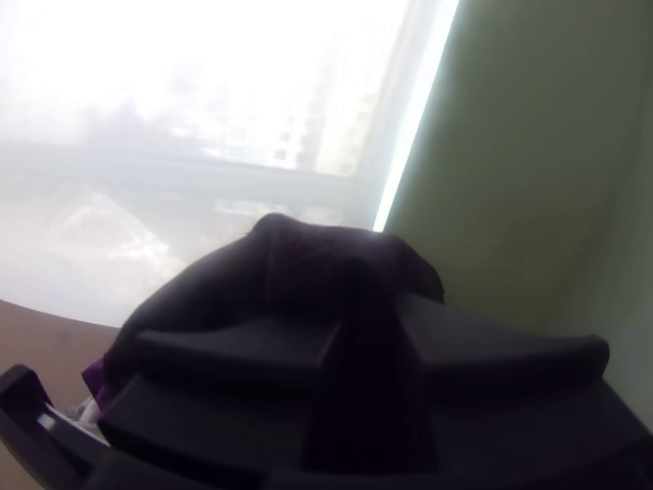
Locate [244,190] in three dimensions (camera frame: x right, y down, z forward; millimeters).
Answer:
(-160, -101, 603)

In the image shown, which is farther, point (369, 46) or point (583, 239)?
point (583, 239)

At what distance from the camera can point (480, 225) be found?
71.7 centimetres

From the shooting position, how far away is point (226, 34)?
1.409 feet

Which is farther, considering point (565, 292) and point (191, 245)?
point (565, 292)

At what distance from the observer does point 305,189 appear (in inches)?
24.31

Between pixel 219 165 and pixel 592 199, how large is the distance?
1097 millimetres

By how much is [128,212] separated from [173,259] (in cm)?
14.4

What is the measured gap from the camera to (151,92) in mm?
463

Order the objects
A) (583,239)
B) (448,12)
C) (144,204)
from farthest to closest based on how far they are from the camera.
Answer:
1. (583,239)
2. (144,204)
3. (448,12)

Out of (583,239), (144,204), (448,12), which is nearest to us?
(448,12)

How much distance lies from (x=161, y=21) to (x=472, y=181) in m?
0.70

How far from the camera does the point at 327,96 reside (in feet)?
1.72

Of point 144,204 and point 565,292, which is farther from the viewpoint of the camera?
point 565,292

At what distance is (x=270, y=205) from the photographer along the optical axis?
0.63m

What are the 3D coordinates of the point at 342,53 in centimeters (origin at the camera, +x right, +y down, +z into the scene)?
(1.9, -32.7, 48.2)

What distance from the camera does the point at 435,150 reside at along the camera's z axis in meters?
0.59

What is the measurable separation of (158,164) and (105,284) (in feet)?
1.13

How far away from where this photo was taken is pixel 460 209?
680 mm

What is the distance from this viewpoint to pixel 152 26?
1.279 feet

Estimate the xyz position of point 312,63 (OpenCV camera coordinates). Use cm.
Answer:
(-3.2, -30.8, 48.6)

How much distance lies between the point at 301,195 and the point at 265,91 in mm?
213

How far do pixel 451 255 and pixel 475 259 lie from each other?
0.283 feet
